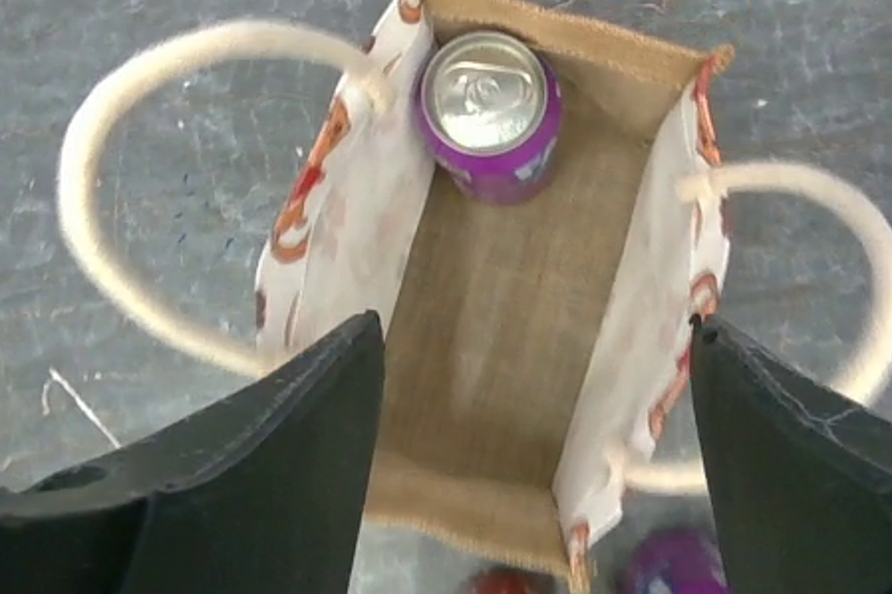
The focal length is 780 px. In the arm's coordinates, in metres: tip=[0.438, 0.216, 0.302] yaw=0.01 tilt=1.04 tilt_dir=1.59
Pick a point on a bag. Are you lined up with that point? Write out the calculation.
Bag: at (537, 314)
Where the gripper would land if lowered straight down: (549, 362)
Offset right in the picture ≈ -0.007 m
Offset up in the picture ≈ 0.026 m
Picture right, in the arm's axes = (cos(yaw), sin(yaw)) = (cos(0.01), sin(0.01)) = (1.000, 0.010)
Picture up, in the arm's axes = (-sin(yaw), cos(yaw)) = (-0.010, 1.000)
Move = offset right · picture right + offset up · picture up = -0.007 · (1.000, 0.010) + 0.026 · (-0.010, 1.000) = (-0.007, 0.026) m
Goal = tip + move = (0.438, 0.216) + (-0.007, 0.026) = (0.431, 0.242) m
Length of the move = √((-0.007)² + 0.026²) = 0.027 m
Lined up (within 0.02 m)? 0.027 ≥ 0.02, so no
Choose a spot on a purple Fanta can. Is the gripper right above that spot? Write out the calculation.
Purple Fanta can: at (674, 593)
Where the gripper would land if lowered straight down: (549, 362)
Offset right in the picture ≈ 0.053 m
Offset up in the picture ≈ -0.099 m
Picture right, in the arm's axes = (cos(yaw), sin(yaw)) = (cos(0.01), sin(0.01)) = (1.000, 0.010)
Picture up, in the arm's axes = (-sin(yaw), cos(yaw)) = (-0.010, 1.000)
Move = offset right · picture right + offset up · picture up = 0.053 · (1.000, 0.010) + (-0.099) · (-0.010, 1.000) = (0.054, -0.098) m
Goal = tip + move = (0.438, 0.216) + (0.054, -0.098) = (0.492, 0.118) m
Length of the move = √(0.054² + (-0.098)²) = 0.112 m
Lined up (within 0.02 m)? 0.112 ≥ 0.02, so no
